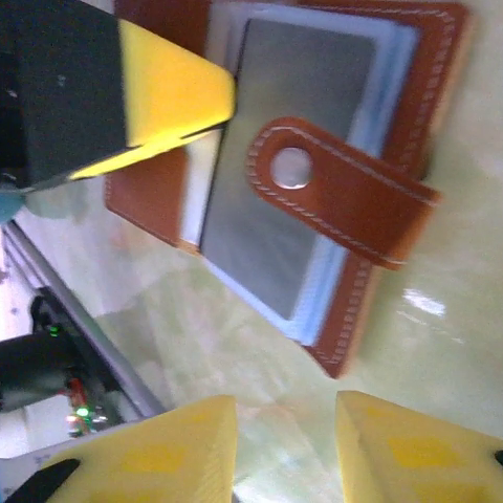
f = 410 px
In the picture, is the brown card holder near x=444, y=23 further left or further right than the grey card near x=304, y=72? right
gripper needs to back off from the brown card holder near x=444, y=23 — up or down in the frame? down
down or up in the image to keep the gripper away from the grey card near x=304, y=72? down
